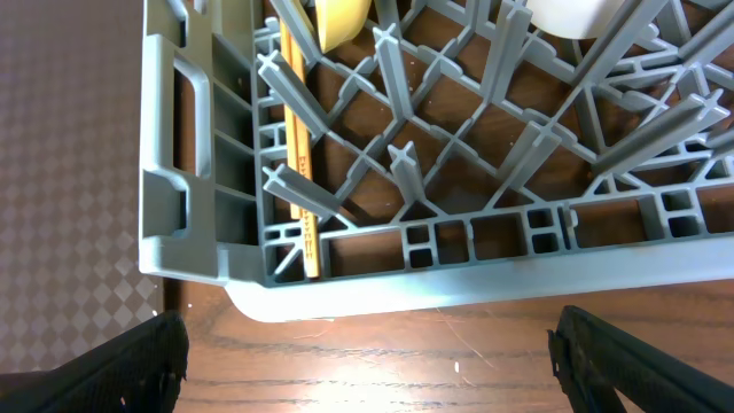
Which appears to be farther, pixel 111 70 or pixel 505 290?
pixel 111 70

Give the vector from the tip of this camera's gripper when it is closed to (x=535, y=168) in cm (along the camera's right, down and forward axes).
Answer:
(7.6, -5.1, 6.9)

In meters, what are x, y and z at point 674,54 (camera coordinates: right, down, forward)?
(0.172, -0.083, 0.203)

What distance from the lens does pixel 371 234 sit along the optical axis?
0.767ft

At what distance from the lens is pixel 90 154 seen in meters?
0.29

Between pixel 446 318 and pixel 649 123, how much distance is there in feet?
0.46

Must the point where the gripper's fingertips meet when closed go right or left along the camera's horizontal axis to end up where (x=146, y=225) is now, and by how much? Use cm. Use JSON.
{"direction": "left", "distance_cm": 9.2}

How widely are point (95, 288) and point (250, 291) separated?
14.1cm

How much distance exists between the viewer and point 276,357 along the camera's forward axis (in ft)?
0.78

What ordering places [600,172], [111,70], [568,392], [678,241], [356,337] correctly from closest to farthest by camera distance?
[568,392] → [678,241] → [600,172] → [356,337] → [111,70]

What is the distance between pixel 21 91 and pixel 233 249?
277 mm

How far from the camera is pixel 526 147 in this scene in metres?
0.15

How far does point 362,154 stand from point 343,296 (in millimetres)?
83

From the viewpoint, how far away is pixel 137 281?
26.2 centimetres

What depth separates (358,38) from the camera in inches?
10.25

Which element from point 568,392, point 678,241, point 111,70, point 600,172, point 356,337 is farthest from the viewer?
point 111,70

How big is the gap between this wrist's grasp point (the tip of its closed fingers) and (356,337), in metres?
0.14

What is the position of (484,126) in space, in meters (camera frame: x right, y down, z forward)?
(0.075, -0.048, 0.231)

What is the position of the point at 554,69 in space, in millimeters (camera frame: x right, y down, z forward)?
(115, -81, 222)

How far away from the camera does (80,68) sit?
30.7 cm

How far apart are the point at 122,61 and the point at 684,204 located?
396mm

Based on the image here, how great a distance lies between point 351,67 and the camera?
25.9 cm

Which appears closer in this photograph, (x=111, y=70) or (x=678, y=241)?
(x=678, y=241)

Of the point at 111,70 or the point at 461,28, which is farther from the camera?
the point at 111,70

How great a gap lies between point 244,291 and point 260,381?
67mm

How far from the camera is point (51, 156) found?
297mm

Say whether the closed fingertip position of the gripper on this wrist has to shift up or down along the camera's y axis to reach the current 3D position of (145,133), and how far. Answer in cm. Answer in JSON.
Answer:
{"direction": "up", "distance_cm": 6.6}
